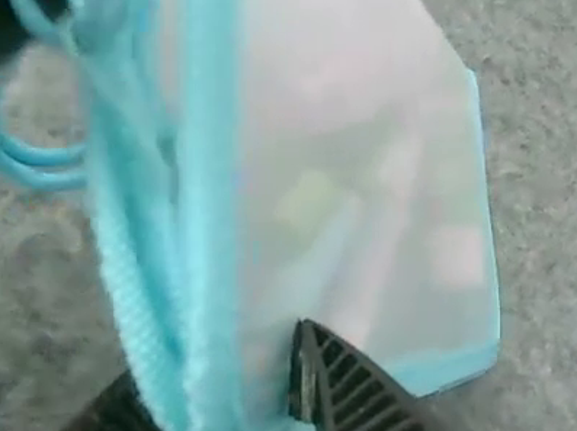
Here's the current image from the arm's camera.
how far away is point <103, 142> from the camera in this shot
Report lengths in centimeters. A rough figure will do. 10 centimeters.
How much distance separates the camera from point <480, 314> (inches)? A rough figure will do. 10 inches.
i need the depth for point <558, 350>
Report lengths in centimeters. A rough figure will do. 26 centimeters.
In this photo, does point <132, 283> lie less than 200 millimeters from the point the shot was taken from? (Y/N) Y.
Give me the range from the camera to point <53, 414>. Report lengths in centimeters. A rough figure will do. 22 centimeters.
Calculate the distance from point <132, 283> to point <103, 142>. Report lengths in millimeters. 22 millimeters.
